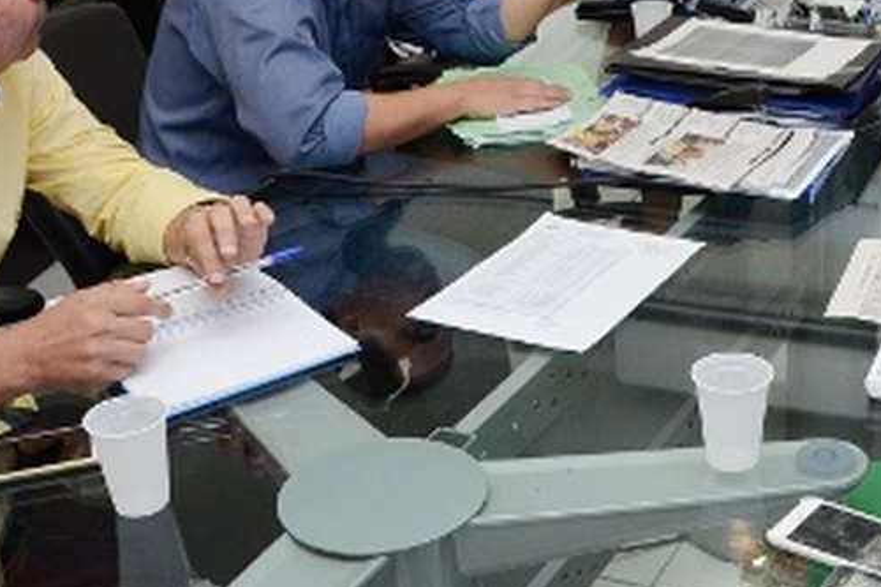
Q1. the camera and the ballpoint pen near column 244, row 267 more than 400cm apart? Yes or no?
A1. no

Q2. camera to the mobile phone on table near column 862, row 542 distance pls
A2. approx. 122cm

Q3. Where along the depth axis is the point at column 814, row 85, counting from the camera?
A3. approx. 191cm

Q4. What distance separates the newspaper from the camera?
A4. approx. 183cm

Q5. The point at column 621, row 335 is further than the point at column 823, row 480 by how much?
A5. approx. 23cm

